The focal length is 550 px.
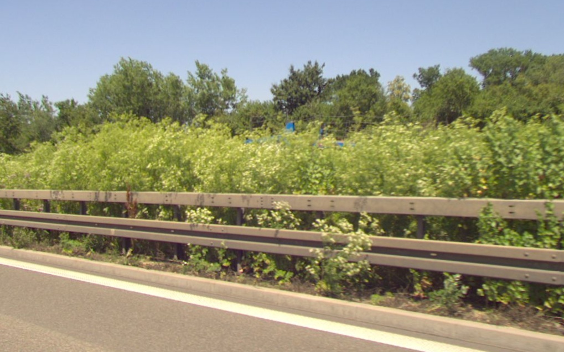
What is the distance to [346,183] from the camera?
6986 millimetres

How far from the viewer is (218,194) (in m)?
7.75

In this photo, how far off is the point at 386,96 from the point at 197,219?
27.9 meters

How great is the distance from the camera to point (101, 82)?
2150 inches

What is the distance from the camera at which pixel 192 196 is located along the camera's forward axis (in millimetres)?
8056

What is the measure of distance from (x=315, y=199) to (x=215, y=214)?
1891mm

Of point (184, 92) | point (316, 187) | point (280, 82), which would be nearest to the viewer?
point (316, 187)

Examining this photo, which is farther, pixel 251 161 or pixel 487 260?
pixel 251 161

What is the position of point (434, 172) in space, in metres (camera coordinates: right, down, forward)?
(1.77, -0.04, 6.61)

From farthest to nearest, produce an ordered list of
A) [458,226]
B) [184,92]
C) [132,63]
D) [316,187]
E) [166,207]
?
[132,63] > [184,92] > [166,207] > [316,187] > [458,226]

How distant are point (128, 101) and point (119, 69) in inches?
148

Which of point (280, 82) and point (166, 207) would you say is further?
point (280, 82)

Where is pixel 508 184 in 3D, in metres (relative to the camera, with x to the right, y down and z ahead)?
(2.22, 0.09, 5.64)

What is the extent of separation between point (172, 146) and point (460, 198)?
185 inches

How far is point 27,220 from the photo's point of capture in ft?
35.0

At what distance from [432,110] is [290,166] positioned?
29.6 meters

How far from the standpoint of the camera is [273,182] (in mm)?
7666

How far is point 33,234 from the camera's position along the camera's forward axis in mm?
10884

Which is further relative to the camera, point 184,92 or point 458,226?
point 184,92

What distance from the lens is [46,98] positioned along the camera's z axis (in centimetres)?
6332

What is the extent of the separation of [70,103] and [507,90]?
48329 mm

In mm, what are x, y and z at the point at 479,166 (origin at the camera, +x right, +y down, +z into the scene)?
(2038, -105, 5917)

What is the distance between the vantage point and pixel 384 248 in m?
6.01
